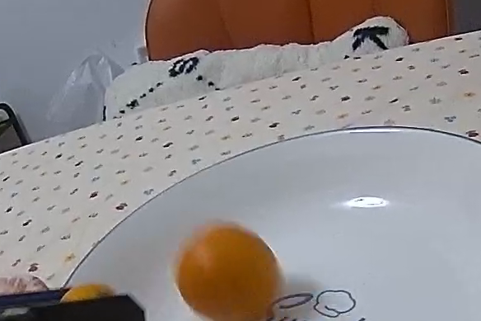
Find the true width of the larger orange located at (226, 273).
Answer:
0.041 metres.
Give an estimate of the distance between the white plate located at (423, 235) and the larger orange located at (226, 273).
Answer:
0.088 metres.
What depth would a depth sensor at the camera report for the larger orange located at (226, 273)?
Answer:
0.235 metres.
